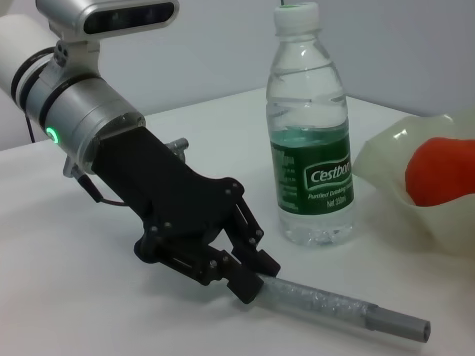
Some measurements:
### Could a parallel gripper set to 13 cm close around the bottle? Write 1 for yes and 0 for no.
1

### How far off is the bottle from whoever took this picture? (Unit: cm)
about 42.1 cm

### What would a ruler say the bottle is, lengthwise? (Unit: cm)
about 17.4 cm

